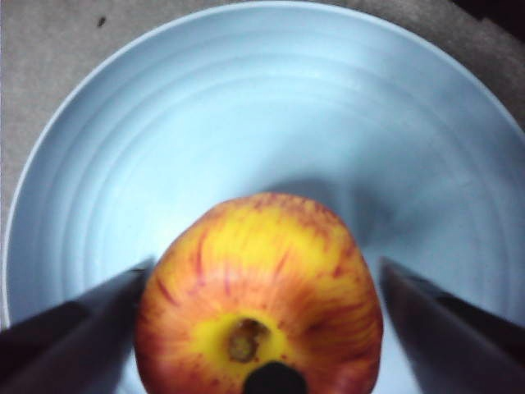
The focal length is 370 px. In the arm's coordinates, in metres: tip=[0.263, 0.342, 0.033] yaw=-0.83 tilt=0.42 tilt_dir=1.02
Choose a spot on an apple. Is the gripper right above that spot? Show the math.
Apple: at (265, 283)
Where the gripper would land: (268, 267)
Error right in the image ≈ 0.004 m
Error up in the image ≈ 0.004 m
Image right, in the arm's axes = (cos(yaw), sin(yaw)) = (cos(-0.83), sin(-0.83)) = (0.675, -0.738)
Image up, in the arm's axes = (-sin(yaw), cos(yaw)) = (0.738, 0.675)
Move = error right × image right + error up × image up = 0.004 × (0.675, -0.738) + 0.004 × (0.738, 0.675) = (0.006, 0.000) m
Target = tip + move = (0.263, 0.342) + (0.006, 0.000) = (0.269, 0.342) m
Length of the move = √(0.006² + 0.000²) = 0.006 m
Lined up (within 0.02 m)? 0.006 < 0.02, so yes
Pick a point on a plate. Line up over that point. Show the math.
Plate: at (323, 103)
Where the gripper would land: (268, 267)
Error right in the image ≈ 0.018 m
Error up in the image ≈ 0.063 m
Image right, in the arm's axes = (cos(yaw), sin(yaw)) = (cos(-0.83), sin(-0.83)) = (0.675, -0.738)
Image up, in the arm's axes = (-sin(yaw), cos(yaw)) = (0.738, 0.675)
Move = error right × image right + error up × image up = 0.018 × (0.675, -0.738) + 0.063 × (0.738, 0.675) = (0.059, 0.029) m
Target = tip + move = (0.263, 0.342) + (0.059, 0.029) = (0.322, 0.371) m
Length of the move = √(0.059² + 0.029²) = 0.066 m
Lined up before moving (within 0.02 m)? 0.066 ≥ 0.02, so no
